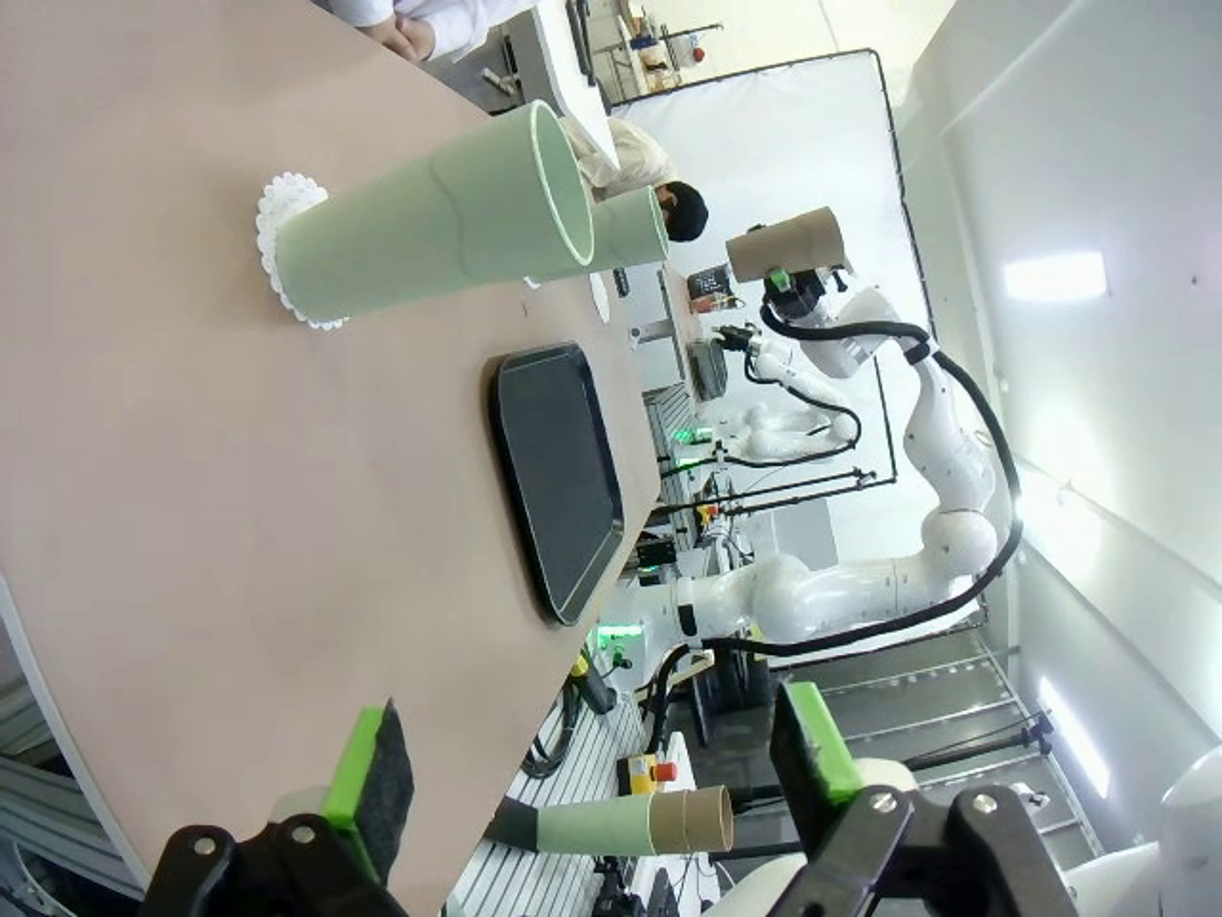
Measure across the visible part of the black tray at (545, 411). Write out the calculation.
Physical span ≈ 27.6 cm
Opposite edges: (530, 352), (589, 596)
Span in the image = √((589 − 530)² + (596 − 352)²) = 251 px
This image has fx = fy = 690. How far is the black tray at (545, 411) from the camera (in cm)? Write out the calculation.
Distance from the camera = focal length × physical span / span in the image = 690 × 27.6 / 251 = 75.9 cm
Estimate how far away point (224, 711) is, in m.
0.244
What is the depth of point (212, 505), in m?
0.264
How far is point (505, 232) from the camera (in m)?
0.293
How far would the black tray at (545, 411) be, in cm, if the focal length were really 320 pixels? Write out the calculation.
Distance from the camera = focal length × physical span / span in the image = 320 × 27.6 / 251 = 35.2 cm
